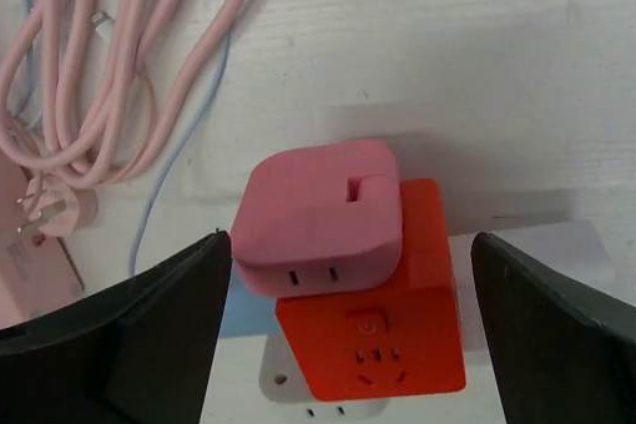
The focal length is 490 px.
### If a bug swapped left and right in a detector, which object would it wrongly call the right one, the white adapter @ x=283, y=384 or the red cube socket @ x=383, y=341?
the white adapter

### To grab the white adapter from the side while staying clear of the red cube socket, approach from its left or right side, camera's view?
left

